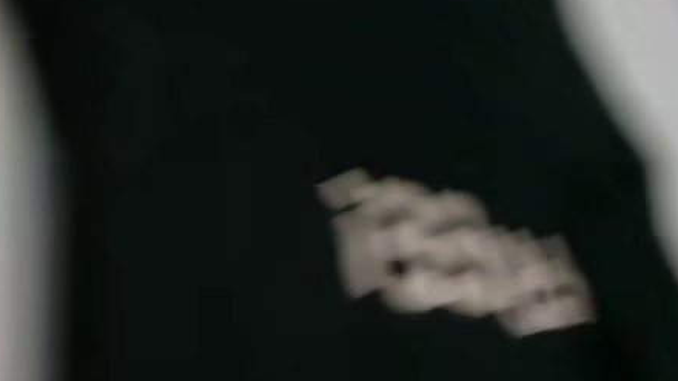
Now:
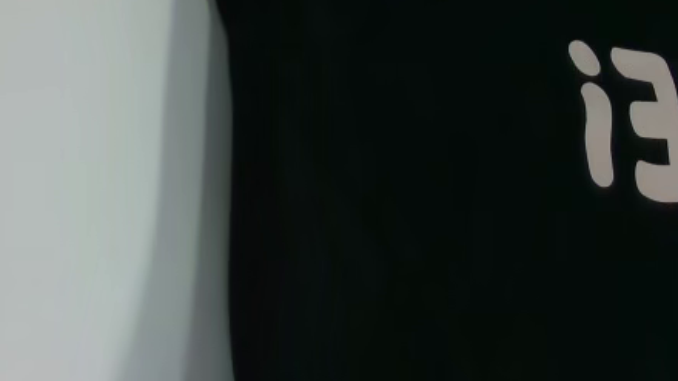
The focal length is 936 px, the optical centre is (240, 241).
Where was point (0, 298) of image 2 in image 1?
out of view
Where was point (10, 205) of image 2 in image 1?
out of view
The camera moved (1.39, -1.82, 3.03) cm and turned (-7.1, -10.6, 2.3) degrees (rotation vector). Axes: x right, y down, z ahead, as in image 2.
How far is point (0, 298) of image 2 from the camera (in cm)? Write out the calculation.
In image 1: out of view, so can't triangulate
Depth ≈ 18.7 cm
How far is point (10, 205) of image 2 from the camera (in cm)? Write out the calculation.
In image 1: out of view, so can't triangulate
Depth ≈ 19.3 cm
